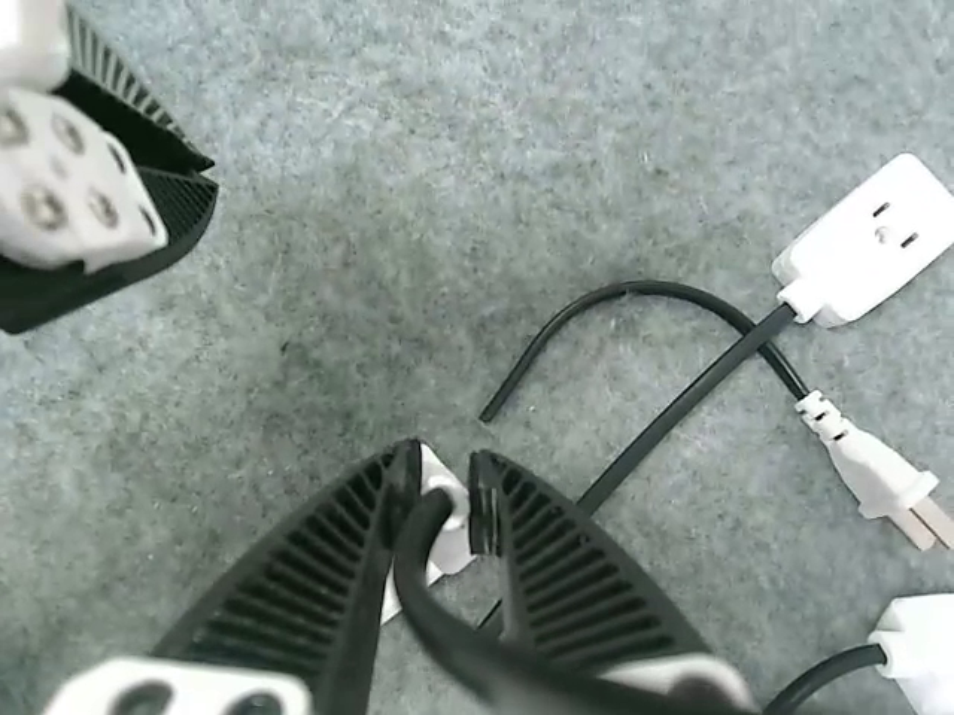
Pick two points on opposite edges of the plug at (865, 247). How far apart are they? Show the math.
Actual size ≈ 2.9 cm
Edges: (833, 208), (899, 287)
Apparent size = √((899 - 833)² + (287 - 208)²) = 103 px
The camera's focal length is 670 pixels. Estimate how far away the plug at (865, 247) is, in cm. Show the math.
Distance = focal length · actual size / apparent size = 670 · 2.9 / 103 = 18.9 cm
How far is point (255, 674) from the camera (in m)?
0.070
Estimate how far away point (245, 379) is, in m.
0.183
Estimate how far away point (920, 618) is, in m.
0.176
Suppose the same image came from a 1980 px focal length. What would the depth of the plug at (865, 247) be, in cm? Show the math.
Distance = focal length · actual size / apparent size = 1980 · 2.9 / 103 = 55.7 cm
